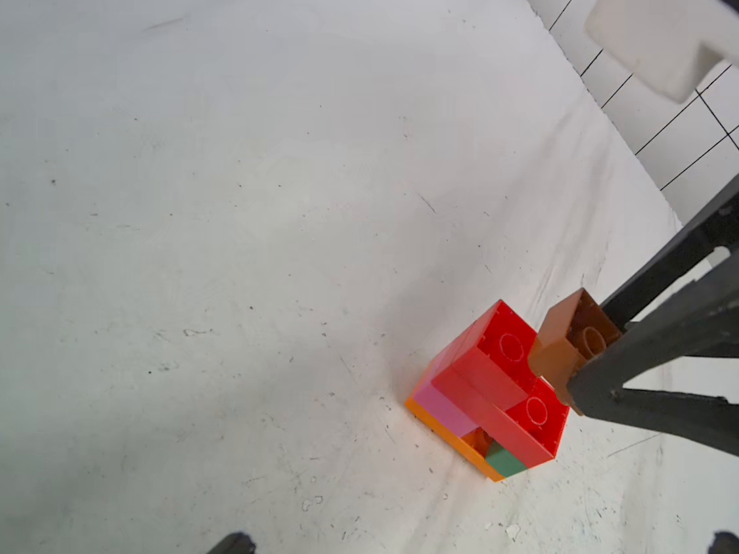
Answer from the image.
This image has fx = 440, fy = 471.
The estimated depth of the red brick at x=498, y=377 from the camera is 0.176 metres.
The camera's distance to point x=454, y=235 comes out to 0.304 metres.
Between point x=368, y=376 and point x=408, y=167, the one closer to the camera is point x=368, y=376.
Between point x=0, y=425 and point x=683, y=10, the one that comes first in depth is point x=683, y=10.
